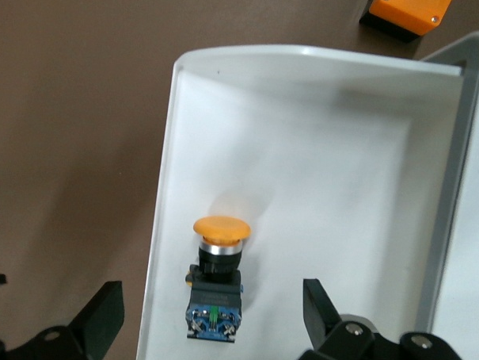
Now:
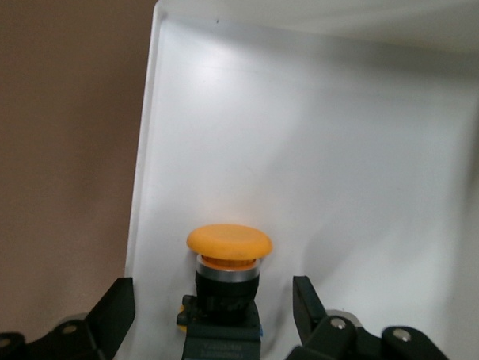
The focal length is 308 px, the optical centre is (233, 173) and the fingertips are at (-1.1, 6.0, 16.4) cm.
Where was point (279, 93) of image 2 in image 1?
[262, 124]
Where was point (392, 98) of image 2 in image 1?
[344, 129]
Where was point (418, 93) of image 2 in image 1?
[364, 126]
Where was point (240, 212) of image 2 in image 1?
[229, 208]
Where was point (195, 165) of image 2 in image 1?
[200, 174]
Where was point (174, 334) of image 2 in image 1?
[184, 289]
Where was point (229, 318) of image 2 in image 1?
[220, 278]
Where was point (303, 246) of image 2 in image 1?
[275, 232]
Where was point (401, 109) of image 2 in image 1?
[350, 137]
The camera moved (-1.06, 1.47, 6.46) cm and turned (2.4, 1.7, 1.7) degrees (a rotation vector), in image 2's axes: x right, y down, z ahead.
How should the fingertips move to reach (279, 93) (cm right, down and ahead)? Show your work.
In image 1: (262, 124)
Lens distortion: small
Without the rotation = (262, 124) rotated by (-2.4, -1.7, -1.7) degrees = (251, 137)
Parallax in y = 137 − 93 = 44 px
Pixels from centre = 137 − 173 = -36 px
Depth = (focal length × move down − pixels from centre × move ahead) / parallax = (308 × 1.47 − (-36) × 6.46) / 44 = (452.76 − (-232.56)) / 44 = 685.32 / 44 = 15.6 cm
Right of the camera = (x − centre x) × depth / focal length = (279 − 233) × 15.6 / 308 = 2.3 cm
Down from the camera = (y − centre y) × depth / focal length = (93 − 173) × 15.6 / 308 = -4.1 cm
From the fingertips = (right, down, depth) − fingertips = (2.3, -4.1, 15.6) − (-1.1, 6.0, 16.4) = (3.4, -10.1, -0.8) cm
Is that point where the fingertips would close? no
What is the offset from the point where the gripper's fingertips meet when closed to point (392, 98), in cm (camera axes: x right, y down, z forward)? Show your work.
In image 1: (344, 129)
Lens distortion: small
Without the rotation = (344, 129) rotated by (-2.4, -1.7, -1.7) degrees = (332, 139)
Parallax in x = 332 − 392 = -60 px
Pixels from centre = 332 − 233 = 99 px
Depth = (focal length × move right − pixels from centre × move ahead) / parallax = (308 × (-1.06) − 99 × 6.46) / (-60) = (-326.48 − 639.54) / (-60) = -966.02 / (-60) = 16.1 cm
Right of the camera = (x − centre x) × depth / focal length = (392 − 233) × 16.1 / 308 = 8.3 cm
Down from the camera = (y − centre y) × depth / focal length = (98 − 173) × 16.1 / 308 = -3.9 cm
From the fingertips = (right, down, depth) − fingertips = (8.3, -3.9, 16.1) − (-1.1, 6.0, 16.4) = (9.4, -9.9, -0.3) cm
Is that point where the fingertips would close? no
